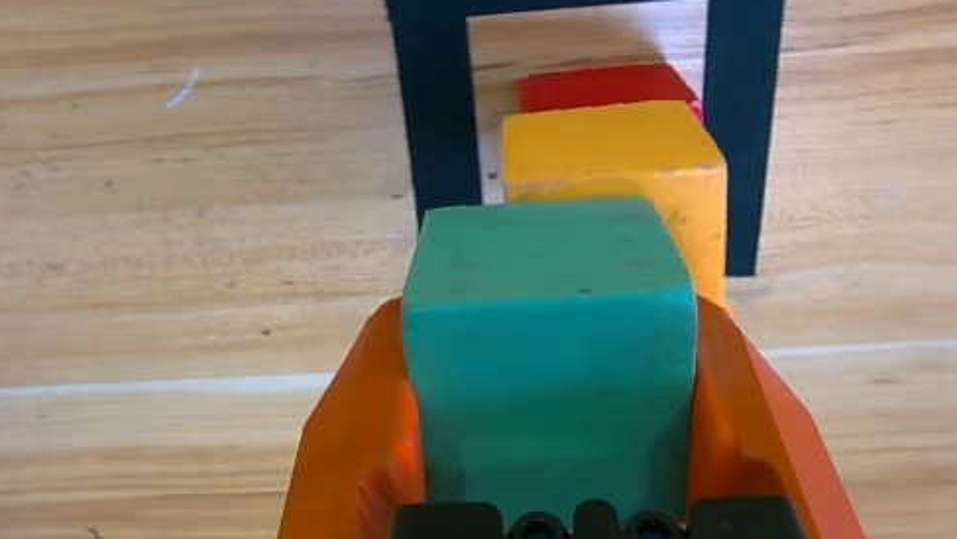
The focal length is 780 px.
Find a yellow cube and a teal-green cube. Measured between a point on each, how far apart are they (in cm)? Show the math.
Yellow cube: at (651, 150), depth ≈ 14.9 cm
Teal-green cube: at (547, 311), depth ≈ 10.6 cm
Offset across the image ≈ 3.7 cm
Depth offset = 14.9 − 10.6 = 4.3 cm
Straight-line distance = √(offset across the image² + depth offset²) = √(3.7² + 4.3²) = 5.7 cm
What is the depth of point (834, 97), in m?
0.210
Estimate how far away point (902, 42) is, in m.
0.203
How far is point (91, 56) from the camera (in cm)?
20.7
